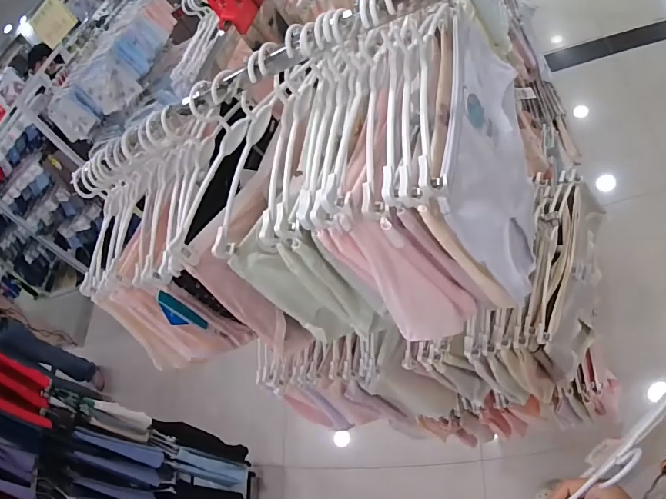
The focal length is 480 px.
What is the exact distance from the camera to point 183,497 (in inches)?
49.09

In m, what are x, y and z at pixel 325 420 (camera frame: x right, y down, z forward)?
(-0.026, 0.289, 0.775)

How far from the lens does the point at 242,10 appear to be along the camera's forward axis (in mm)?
503

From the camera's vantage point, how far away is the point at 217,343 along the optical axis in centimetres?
57.6

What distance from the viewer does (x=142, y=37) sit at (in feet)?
5.76

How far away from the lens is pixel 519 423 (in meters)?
0.91

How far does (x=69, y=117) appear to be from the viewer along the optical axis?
6.274 ft

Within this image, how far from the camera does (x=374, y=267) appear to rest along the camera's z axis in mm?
356

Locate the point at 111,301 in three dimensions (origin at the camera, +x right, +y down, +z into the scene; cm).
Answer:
(-28.5, 7.0, 55.3)

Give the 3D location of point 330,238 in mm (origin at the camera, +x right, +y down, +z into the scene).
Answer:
(-2, -8, 352)

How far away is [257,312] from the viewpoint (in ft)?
1.57

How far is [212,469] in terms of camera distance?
1335 mm
